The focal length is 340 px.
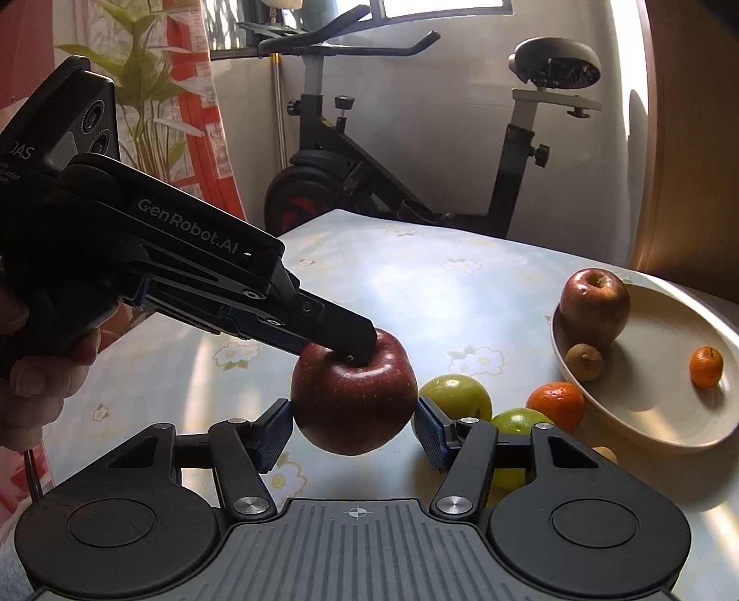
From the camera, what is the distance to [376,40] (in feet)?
2.859

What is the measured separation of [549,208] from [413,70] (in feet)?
2.051

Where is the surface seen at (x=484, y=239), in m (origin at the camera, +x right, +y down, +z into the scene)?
(0.179, -0.119, 0.445)

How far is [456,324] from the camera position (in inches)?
11.69

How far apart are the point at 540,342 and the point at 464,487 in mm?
237

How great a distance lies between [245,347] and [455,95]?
1016 millimetres

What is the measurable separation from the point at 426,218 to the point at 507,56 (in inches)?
24.42

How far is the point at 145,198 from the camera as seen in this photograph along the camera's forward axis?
0.251 feet

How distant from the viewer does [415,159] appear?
3.547ft

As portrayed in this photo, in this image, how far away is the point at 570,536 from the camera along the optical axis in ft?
0.140

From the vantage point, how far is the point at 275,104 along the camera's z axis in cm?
119.9

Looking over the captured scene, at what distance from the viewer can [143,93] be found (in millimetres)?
510

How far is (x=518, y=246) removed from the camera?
16.55 inches

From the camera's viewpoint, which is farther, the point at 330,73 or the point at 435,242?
the point at 330,73

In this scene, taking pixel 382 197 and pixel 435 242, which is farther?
pixel 382 197

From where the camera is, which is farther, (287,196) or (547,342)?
(287,196)

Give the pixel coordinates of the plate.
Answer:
(646, 430)

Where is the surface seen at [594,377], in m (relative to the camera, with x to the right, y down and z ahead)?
(0.168, 0.036, 0.197)
